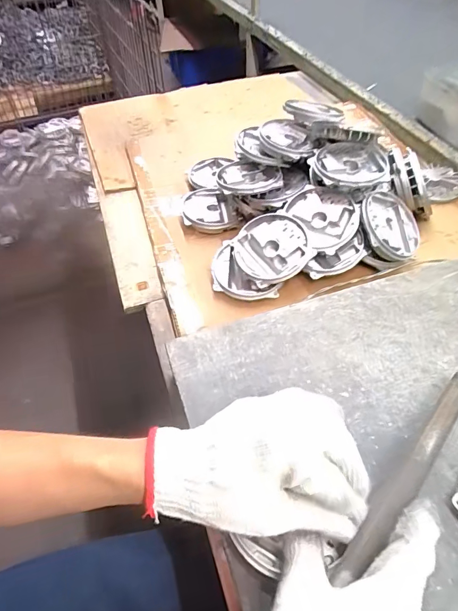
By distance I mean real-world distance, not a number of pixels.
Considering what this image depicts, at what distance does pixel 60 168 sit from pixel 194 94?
60.4cm

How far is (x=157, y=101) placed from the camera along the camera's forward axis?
3.453 ft

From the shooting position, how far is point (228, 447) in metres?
0.282

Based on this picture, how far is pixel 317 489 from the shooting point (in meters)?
0.272

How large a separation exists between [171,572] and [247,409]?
0.875ft

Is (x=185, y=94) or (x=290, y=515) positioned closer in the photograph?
(x=290, y=515)

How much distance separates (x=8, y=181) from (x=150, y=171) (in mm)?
932

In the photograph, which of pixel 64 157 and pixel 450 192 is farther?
pixel 64 157

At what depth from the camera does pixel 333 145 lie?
64.4 centimetres

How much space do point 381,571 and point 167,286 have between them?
0.443 m

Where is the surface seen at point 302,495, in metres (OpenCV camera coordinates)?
(0.050, 0.131, 0.283)

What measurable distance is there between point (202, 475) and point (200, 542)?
245 millimetres

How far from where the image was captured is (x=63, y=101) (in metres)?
2.480

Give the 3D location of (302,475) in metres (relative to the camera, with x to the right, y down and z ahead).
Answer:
(0.048, 0.112, 0.270)

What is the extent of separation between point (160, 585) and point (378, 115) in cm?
99.7

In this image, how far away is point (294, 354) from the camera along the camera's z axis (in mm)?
448

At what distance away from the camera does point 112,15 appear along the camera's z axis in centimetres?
162.5

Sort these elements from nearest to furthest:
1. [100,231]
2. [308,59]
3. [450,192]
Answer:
[450,192] < [308,59] < [100,231]

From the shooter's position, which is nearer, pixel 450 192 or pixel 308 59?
pixel 450 192

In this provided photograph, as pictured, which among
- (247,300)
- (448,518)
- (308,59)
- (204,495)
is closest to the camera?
(204,495)

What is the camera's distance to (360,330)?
46.9 cm

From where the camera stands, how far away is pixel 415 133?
868mm

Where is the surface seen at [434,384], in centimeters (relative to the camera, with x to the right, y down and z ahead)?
(21.0, 8.0, 42.0)
